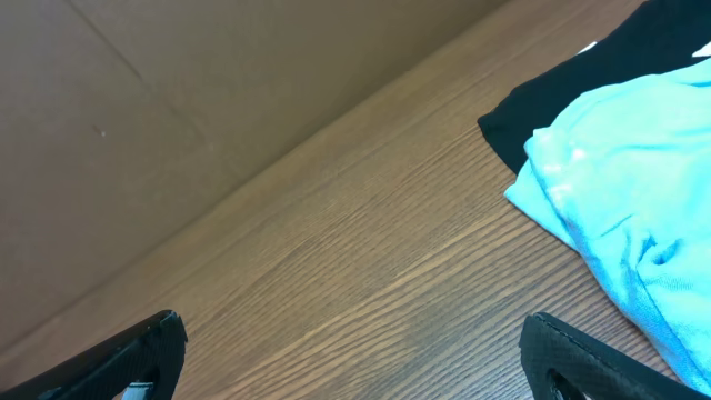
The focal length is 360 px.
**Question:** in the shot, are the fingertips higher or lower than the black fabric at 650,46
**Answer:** Lower

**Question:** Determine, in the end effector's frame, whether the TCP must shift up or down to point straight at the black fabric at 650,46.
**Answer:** Up

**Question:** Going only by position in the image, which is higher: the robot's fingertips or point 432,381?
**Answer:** The robot's fingertips

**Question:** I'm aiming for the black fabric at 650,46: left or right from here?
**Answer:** Right

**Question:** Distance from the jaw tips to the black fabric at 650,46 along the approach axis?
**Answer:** 30.1 centimetres

